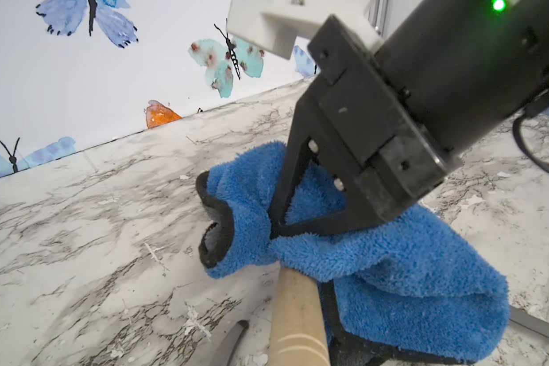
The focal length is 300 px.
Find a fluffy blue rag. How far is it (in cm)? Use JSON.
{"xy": [422, 294], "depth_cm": 14.1}
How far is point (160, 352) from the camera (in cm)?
20.9
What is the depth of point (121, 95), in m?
0.437
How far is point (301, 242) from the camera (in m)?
0.147
